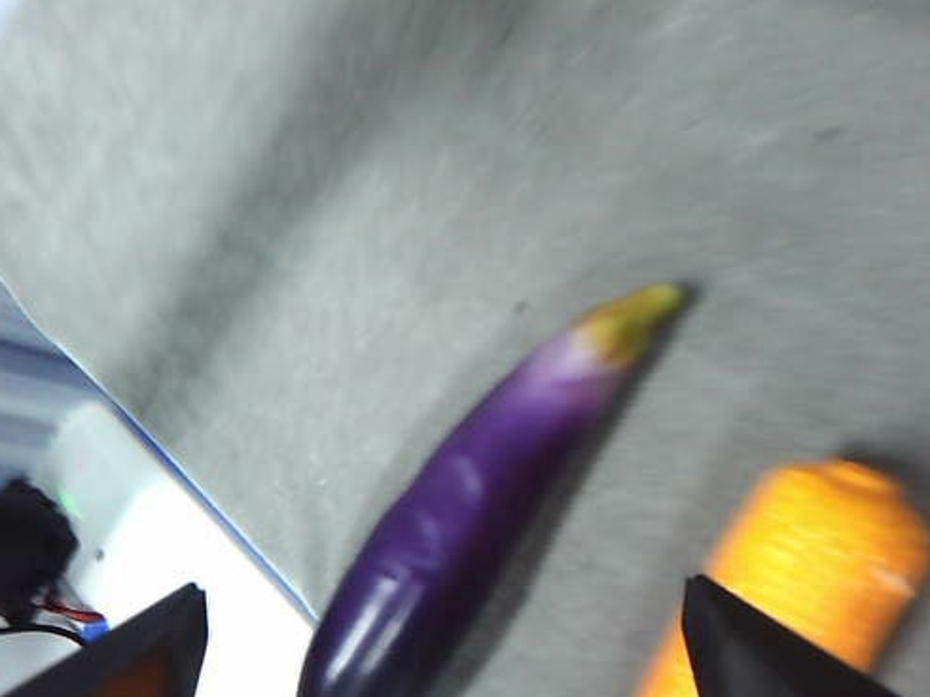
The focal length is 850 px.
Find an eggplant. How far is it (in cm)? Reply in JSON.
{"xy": [468, 527], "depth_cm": 28.6}
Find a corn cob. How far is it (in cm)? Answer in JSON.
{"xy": [822, 565], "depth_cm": 22.5}
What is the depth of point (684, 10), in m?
0.322
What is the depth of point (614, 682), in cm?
28.4
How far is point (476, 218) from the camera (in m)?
0.352
